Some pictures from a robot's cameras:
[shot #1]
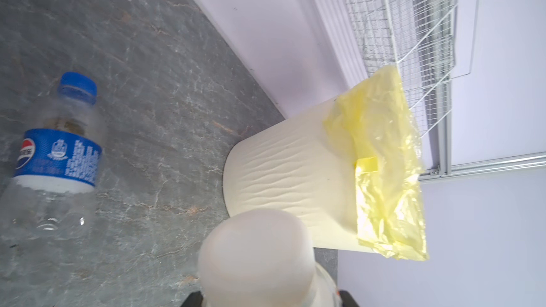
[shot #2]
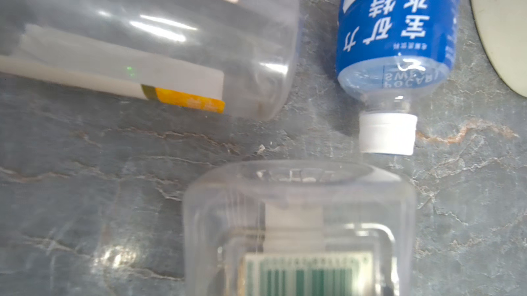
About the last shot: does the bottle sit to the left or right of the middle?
right
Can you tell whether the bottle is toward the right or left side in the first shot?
left
